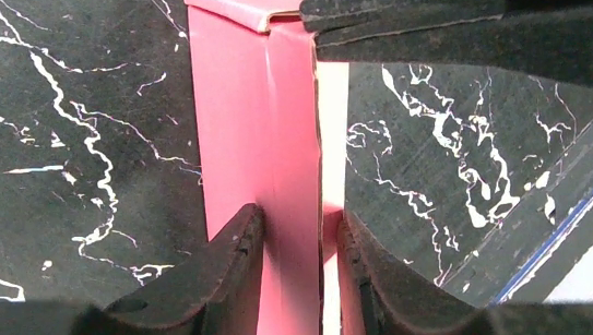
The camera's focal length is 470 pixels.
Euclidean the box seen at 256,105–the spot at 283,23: 1.0 inches
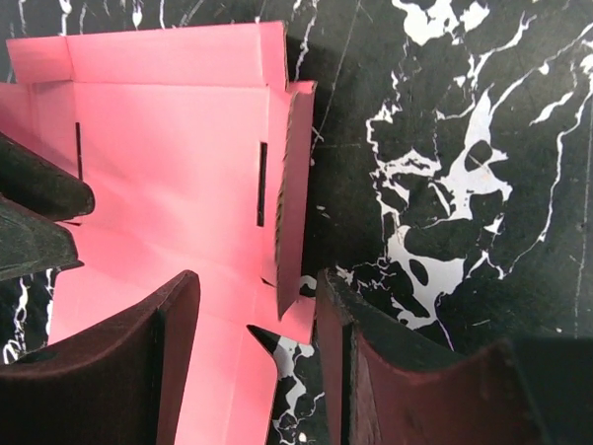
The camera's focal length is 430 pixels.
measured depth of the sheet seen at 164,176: 7.8 inches
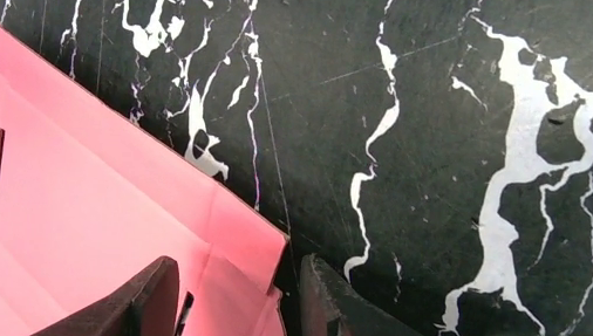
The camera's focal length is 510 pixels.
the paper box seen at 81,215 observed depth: 7.7 inches
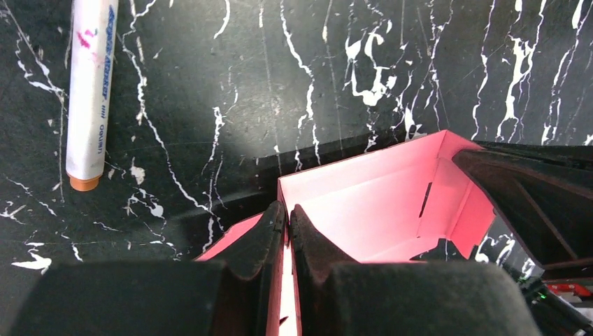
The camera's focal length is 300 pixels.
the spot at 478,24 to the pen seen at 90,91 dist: 8.4 inches
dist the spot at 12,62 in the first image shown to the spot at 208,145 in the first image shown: 2.8 inches
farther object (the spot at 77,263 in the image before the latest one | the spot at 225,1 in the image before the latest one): the spot at 77,263 in the image before the latest one
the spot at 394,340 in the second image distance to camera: 3.3 inches
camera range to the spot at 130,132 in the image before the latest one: 6.9 inches
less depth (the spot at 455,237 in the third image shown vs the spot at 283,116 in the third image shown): the spot at 455,237 in the third image shown
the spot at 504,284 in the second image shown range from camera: 5.4 inches
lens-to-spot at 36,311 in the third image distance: 8.6 inches
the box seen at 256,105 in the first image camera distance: 5.0 inches
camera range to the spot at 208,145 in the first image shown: 7.2 inches
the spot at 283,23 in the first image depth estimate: 4.3 inches
